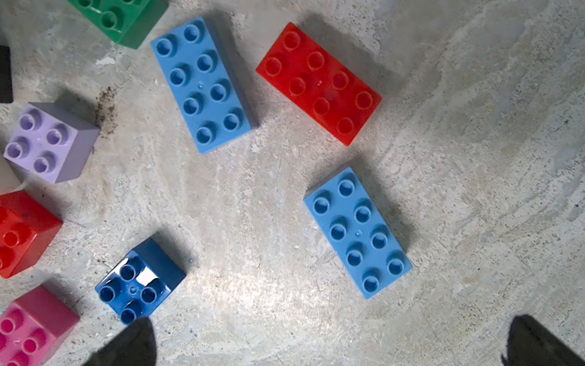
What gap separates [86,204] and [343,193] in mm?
155

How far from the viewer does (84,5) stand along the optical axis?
18.8 centimetres

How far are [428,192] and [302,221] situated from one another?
0.250 ft

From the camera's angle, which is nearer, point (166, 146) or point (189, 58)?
point (189, 58)

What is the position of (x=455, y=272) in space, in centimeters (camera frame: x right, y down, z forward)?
(9.8, 4.8, 21.2)

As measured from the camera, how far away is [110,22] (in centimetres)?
19.0

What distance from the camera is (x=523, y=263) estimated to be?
0.206 metres

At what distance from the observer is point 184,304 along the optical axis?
234 mm

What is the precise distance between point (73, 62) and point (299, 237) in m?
0.164

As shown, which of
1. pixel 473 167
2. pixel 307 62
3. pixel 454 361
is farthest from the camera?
pixel 454 361

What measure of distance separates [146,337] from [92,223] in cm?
15.3

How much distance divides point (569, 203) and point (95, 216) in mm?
282

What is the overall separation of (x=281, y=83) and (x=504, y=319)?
0.184 metres

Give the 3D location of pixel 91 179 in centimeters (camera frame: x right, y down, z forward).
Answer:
(-11.9, -0.4, 22.7)

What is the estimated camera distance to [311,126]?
206 mm

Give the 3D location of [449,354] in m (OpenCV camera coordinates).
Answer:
(0.095, 0.094, 0.220)

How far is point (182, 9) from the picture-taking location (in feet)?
0.665

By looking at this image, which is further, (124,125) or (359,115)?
(124,125)

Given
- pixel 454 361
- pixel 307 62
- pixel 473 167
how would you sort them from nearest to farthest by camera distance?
pixel 307 62 → pixel 473 167 → pixel 454 361

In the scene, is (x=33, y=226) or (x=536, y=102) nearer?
(x=536, y=102)

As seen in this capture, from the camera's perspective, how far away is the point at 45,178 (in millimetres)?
208

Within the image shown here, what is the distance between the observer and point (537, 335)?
0.086m

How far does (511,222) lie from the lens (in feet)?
0.665
